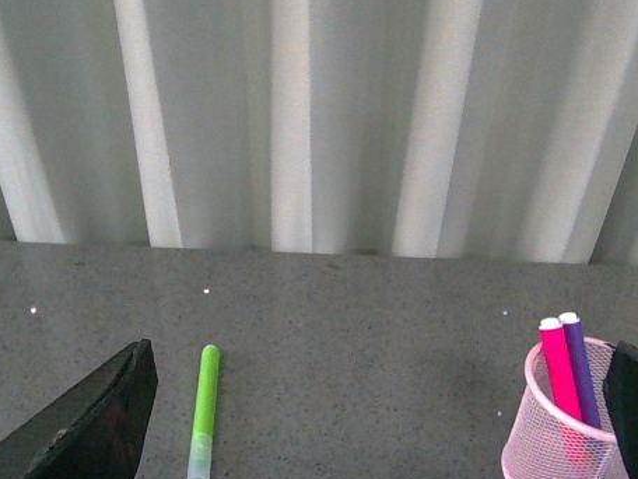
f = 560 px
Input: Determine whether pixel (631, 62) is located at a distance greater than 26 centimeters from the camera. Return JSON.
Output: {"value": true}
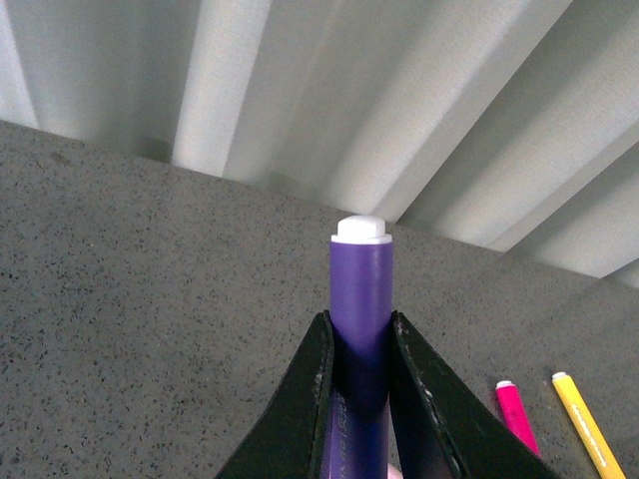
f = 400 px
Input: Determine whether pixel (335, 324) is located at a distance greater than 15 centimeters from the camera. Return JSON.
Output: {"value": false}
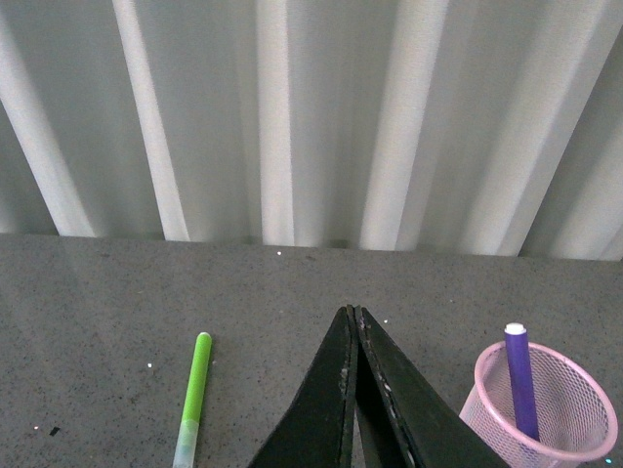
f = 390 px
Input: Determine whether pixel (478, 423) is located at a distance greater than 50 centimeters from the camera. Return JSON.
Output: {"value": false}
